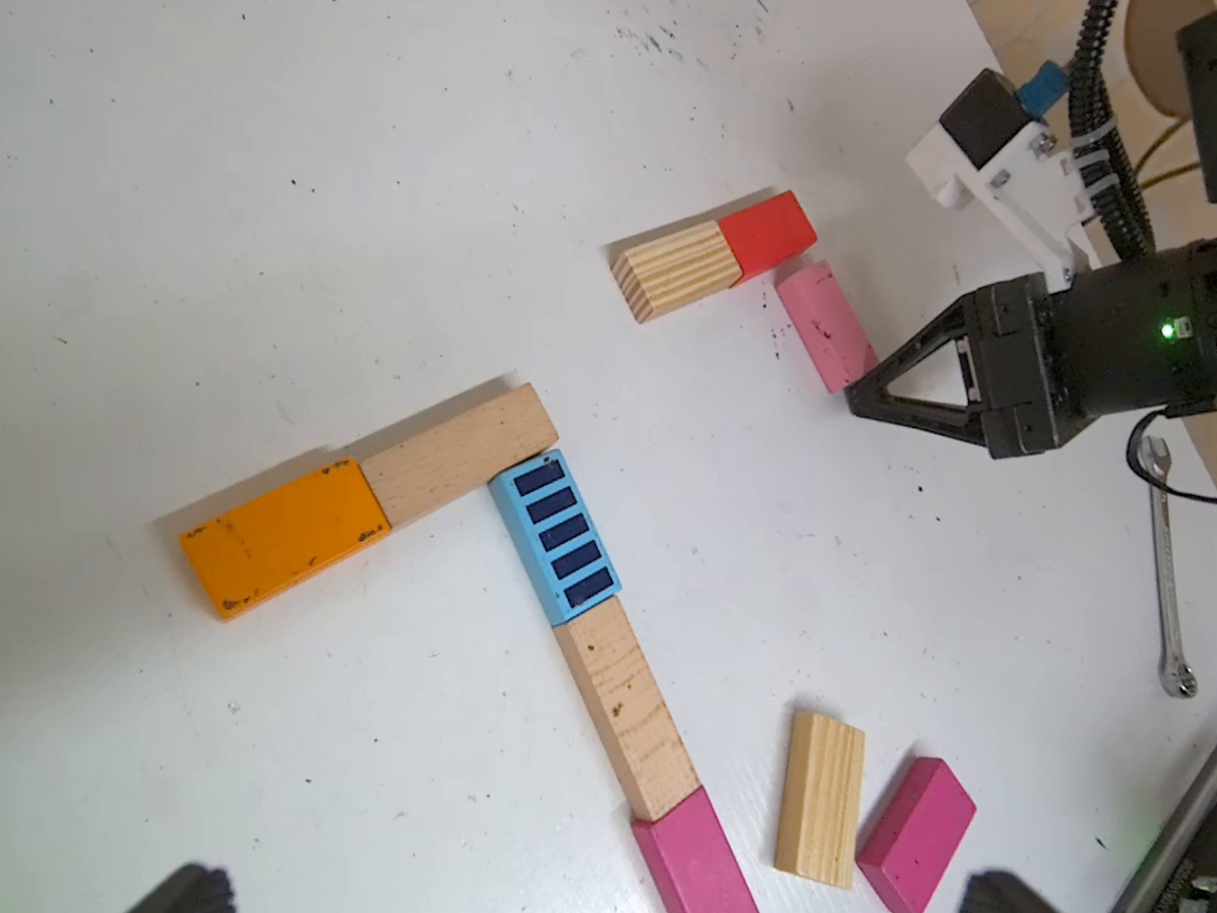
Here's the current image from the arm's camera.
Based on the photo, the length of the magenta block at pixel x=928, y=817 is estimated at 6 cm.
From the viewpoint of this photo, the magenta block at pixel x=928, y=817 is 32 cm away.
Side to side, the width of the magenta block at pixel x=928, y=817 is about 4 cm.
